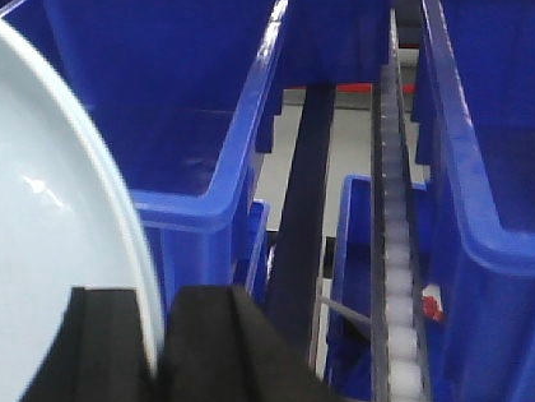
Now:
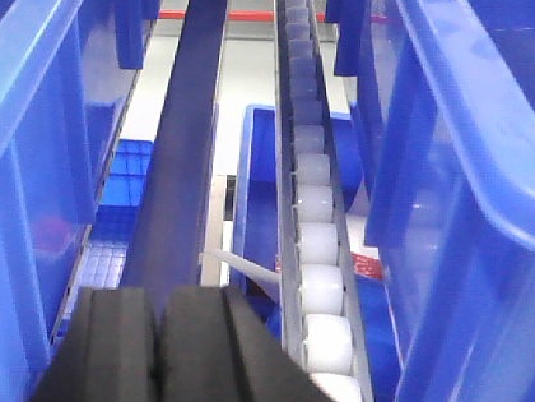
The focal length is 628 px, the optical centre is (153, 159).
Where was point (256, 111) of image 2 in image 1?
[354, 181]
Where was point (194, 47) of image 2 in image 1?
[310, 138]
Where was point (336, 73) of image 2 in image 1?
[417, 161]
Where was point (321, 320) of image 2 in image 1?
[397, 329]
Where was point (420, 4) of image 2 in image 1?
[451, 141]
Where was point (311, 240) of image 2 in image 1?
[393, 279]
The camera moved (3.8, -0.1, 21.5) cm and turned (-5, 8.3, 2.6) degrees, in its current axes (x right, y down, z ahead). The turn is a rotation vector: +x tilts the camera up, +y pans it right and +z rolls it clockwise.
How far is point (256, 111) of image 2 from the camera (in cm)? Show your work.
Same point in image 1: (354, 181)
Lens distortion: small
Without the rotation = (354, 181) rotated by (5, -8.3, -2.6) degrees = (257, 119)
Shift in y = 119 − 111 = 8 px, too small to triangulate
Depth ≈ 112.1 cm
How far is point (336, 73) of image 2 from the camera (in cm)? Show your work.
Same point in image 1: (417, 161)
Lens distortion: small
Without the rotation = (417, 161) rotated by (5, -8.3, -2.6) degrees = (315, 98)
Shift in y = 98 − 73 = 25 px
Pixels from centre = 98 − 159 = -61 px
Depth = (focal length × move down − pixels from centre × move ahead) ÷ shift = (628 × (-0.1) − (-61) × 21.5) ÷ 25 = (-62.8 − (-1311.5)) ÷ 25 = 1248.7 ÷ 25 = 49.9 cm
